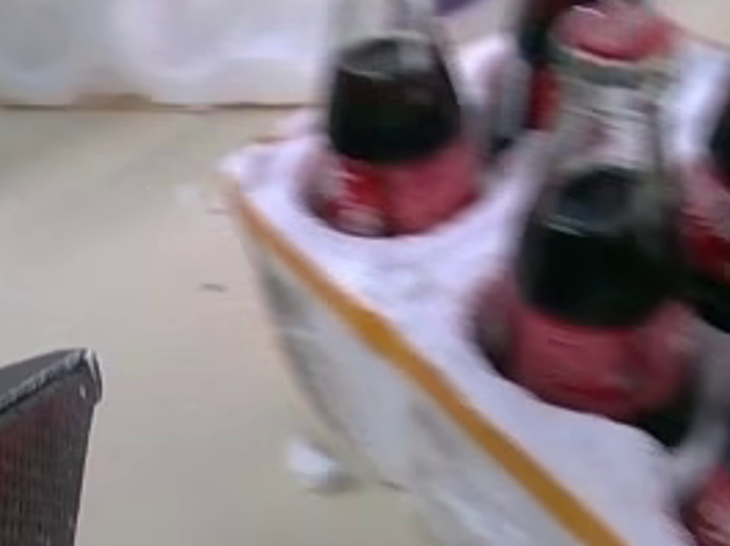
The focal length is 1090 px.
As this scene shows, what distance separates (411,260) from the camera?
322 millimetres

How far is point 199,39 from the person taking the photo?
1.782 ft

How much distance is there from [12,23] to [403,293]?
0.332 meters

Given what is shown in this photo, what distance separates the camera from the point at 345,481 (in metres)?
0.385

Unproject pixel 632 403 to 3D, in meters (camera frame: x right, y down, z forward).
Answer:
(0.068, 0.033, 0.279)

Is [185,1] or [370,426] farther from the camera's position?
[185,1]

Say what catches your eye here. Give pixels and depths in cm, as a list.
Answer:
- bottles (601, 244): 25.9 cm

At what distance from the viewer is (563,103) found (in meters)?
0.252

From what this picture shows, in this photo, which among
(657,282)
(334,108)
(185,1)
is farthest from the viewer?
(185,1)

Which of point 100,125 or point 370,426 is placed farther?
point 100,125

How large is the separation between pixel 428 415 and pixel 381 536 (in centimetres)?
8.2

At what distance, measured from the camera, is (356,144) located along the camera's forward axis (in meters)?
0.329

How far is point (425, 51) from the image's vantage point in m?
0.321

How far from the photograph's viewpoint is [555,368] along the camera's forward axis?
0.910 feet

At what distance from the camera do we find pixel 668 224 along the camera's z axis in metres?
0.264

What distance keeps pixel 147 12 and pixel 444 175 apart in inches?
10.33

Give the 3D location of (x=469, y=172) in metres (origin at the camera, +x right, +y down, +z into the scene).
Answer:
(0.032, -0.031, 0.341)

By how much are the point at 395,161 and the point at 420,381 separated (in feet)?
0.232
